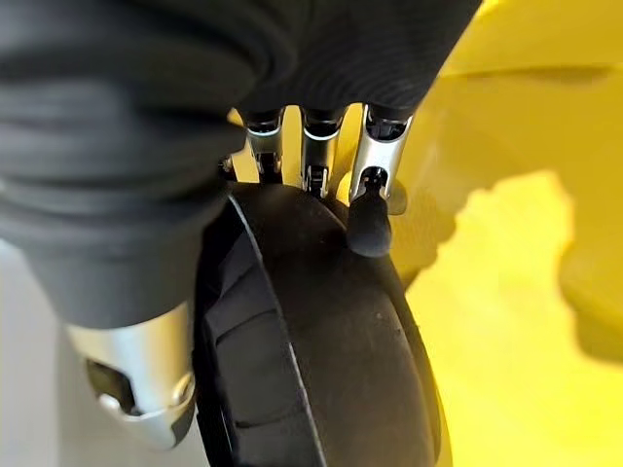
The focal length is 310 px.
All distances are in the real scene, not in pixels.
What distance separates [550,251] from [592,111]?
63 millimetres

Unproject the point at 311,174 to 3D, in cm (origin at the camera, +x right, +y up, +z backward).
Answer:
(0.8, 3.8, -15.9)

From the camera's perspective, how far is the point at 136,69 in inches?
1.51

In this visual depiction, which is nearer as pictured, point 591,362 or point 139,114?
point 139,114

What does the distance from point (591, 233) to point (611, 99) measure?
5.6cm

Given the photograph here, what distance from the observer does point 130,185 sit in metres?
0.04

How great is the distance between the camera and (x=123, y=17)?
0.03 m

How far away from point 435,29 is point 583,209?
0.403 ft

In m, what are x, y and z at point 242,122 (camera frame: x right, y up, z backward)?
(-0.022, 0.051, -0.124)

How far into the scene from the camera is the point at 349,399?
87 mm

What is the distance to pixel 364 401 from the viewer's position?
3.54 inches

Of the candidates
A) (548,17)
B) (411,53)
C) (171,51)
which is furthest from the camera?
(548,17)

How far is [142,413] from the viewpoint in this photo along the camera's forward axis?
7.8cm

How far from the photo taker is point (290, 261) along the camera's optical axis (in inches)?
4.08

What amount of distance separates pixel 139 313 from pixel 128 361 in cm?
1.5

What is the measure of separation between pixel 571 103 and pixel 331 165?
0.11m

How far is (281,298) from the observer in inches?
3.53

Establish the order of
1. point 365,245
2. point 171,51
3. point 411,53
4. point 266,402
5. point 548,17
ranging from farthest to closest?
1. point 266,402
2. point 548,17
3. point 365,245
4. point 411,53
5. point 171,51

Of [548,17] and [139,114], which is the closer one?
[139,114]

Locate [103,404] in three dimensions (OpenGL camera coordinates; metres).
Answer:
(-0.046, -0.037, -0.074)

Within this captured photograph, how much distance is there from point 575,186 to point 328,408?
0.15 meters

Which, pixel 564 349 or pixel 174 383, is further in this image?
pixel 564 349

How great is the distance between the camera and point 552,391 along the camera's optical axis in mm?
136
